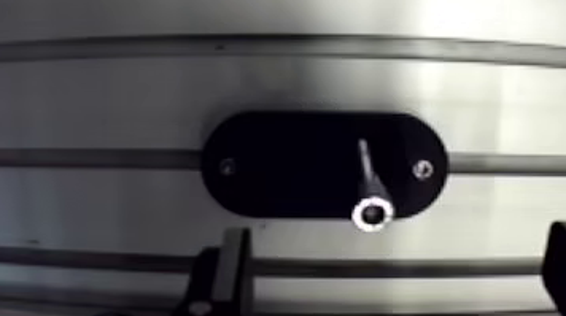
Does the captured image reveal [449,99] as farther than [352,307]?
No

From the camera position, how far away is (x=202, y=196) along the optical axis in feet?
0.881

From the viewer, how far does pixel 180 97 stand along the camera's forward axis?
0.259 metres

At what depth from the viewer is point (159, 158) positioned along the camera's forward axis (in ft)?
0.886

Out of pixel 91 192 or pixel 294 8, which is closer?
pixel 294 8

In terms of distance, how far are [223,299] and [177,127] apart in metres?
0.144

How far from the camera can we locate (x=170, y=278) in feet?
0.921

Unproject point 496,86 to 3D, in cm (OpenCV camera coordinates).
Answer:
(9.3, -3.1, 25.3)

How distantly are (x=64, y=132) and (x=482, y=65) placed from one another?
0.614 feet

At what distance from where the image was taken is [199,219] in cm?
27.1

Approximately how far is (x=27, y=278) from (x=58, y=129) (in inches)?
3.17

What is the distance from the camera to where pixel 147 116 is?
262mm

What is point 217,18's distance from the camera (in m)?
0.251

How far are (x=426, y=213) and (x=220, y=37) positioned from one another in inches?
4.69

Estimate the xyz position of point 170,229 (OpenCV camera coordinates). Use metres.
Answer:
(-0.051, 0.032, 0.273)

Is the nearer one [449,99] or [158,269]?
[449,99]

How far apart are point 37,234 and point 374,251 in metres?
0.160

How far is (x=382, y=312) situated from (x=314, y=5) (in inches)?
5.66

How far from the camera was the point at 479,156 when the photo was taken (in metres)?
0.264

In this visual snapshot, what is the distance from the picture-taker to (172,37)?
0.838 feet

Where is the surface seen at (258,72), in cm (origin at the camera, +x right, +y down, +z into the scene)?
(-1.0, -3.6, 25.6)
